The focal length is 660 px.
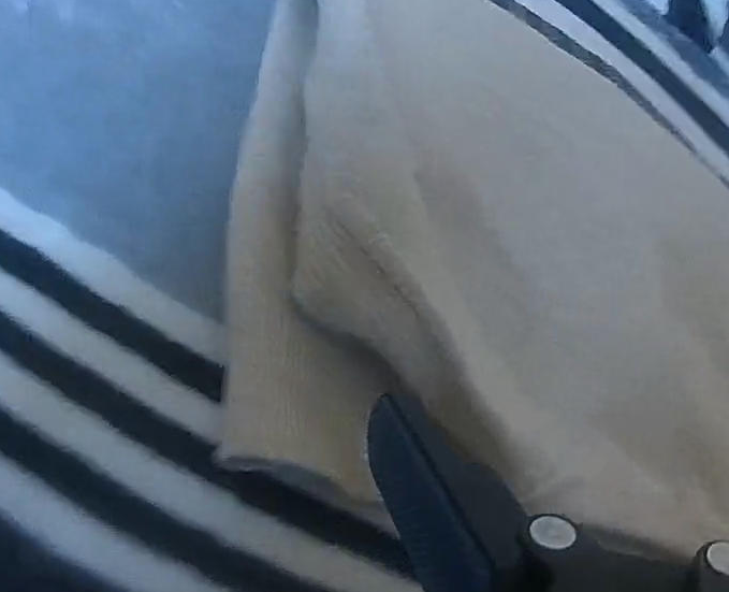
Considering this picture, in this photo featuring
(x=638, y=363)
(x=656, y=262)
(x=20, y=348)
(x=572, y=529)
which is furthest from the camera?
(x=656, y=262)

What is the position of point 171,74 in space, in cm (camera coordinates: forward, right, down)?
(24.3, -7.4, -8.7)

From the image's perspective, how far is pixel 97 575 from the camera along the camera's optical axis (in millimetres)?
142

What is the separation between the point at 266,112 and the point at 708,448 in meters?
0.251

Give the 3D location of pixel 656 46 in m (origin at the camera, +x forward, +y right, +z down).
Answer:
(0.693, 0.365, -0.270)

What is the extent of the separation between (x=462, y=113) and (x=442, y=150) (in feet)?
0.109

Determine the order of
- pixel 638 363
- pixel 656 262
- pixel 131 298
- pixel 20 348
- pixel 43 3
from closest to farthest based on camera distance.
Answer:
pixel 20 348
pixel 131 298
pixel 43 3
pixel 638 363
pixel 656 262

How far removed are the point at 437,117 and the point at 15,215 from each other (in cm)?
17.2

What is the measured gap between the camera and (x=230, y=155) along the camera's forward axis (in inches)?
9.27

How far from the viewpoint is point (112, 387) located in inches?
6.61

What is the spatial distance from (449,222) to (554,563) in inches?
6.92

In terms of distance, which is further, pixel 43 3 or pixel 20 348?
pixel 43 3

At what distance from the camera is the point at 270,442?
7.12 inches

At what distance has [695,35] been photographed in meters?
0.866

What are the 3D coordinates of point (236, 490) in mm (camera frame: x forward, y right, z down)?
(174, -32, 53)

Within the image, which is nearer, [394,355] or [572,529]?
[572,529]

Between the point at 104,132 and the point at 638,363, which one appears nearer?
the point at 104,132

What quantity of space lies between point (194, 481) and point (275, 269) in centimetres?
7.3

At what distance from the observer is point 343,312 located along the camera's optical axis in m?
0.202

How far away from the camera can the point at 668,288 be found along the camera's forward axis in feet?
1.043

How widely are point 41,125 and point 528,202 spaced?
0.647ft

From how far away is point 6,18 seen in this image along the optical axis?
211mm

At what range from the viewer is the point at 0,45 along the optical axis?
203mm
